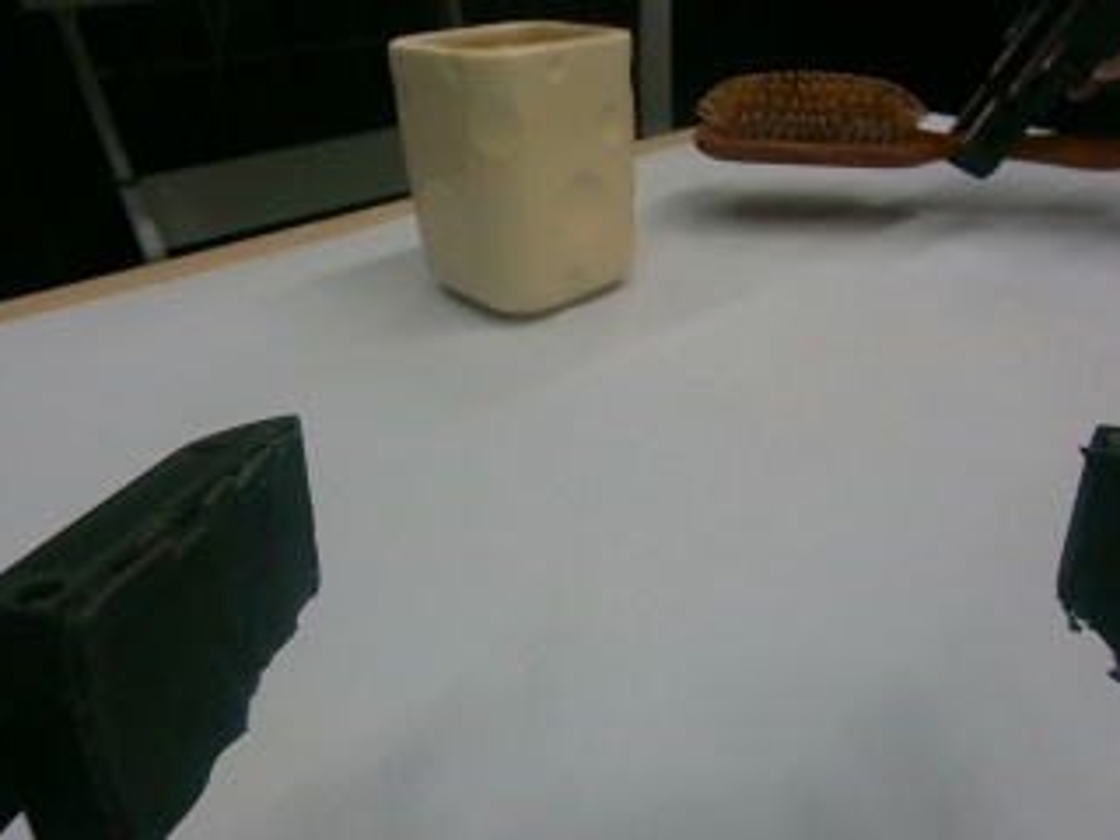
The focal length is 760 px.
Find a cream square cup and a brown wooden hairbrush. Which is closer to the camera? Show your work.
Cream square cup: pixel (509, 89), depth ≈ 28.2 cm
Brown wooden hairbrush: pixel (810, 117), depth ≈ 41.5 cm
Comparison: 28.2 < 41.5
Answer: cream square cup
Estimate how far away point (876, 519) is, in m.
0.22
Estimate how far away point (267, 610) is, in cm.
8.0
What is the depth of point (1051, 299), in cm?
34.4
